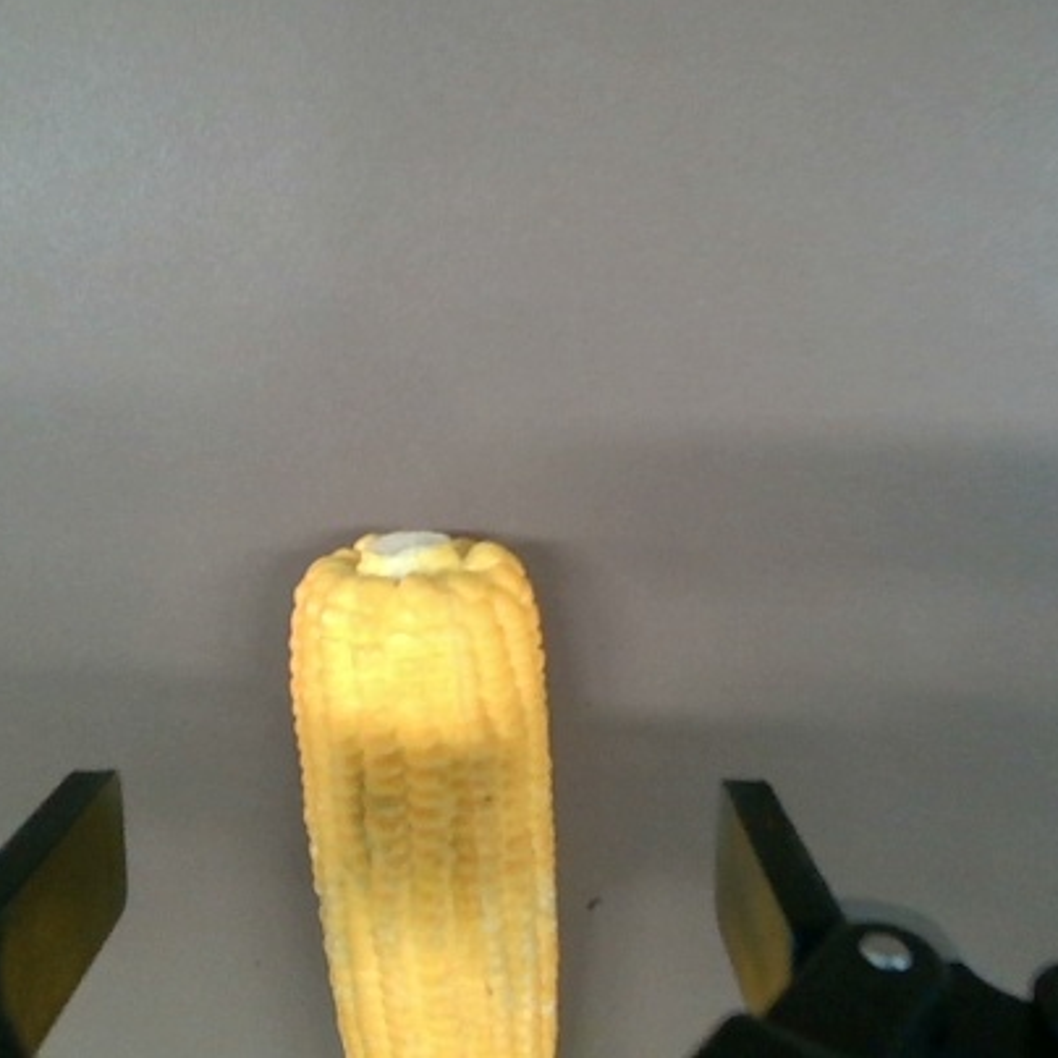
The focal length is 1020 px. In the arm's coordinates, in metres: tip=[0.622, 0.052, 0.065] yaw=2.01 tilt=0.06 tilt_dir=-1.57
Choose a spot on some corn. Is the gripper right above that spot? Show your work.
Corn: pixel (417, 632)
Spot straight below the gripper: (444, 742)
Error right in the picture ≈ -0.005 m
Error up in the picture ≈ 0.020 m
Picture right, in the arm's axes = (cos(yaw), sin(yaw)) = (cos(2.01), sin(2.01)) = (-0.425, 0.905)
Picture up, in the arm's axes = (-sin(yaw), cos(yaw)) = (-0.905, -0.425)
Move = error right × picture right + error up × picture up = -0.005 × (-0.425, 0.905) + 0.020 × (-0.905, -0.425) = (-0.016, -0.013) m
Goal = tip + move = (0.622, 0.052) + (-0.016, -0.013) = (0.606, 0.039) m
Length of the move = √((-0.016)² + (-0.013)²) = 0.021 m
Lined up (within 0.02 m)? 0.021 ≥ 0.02, so no
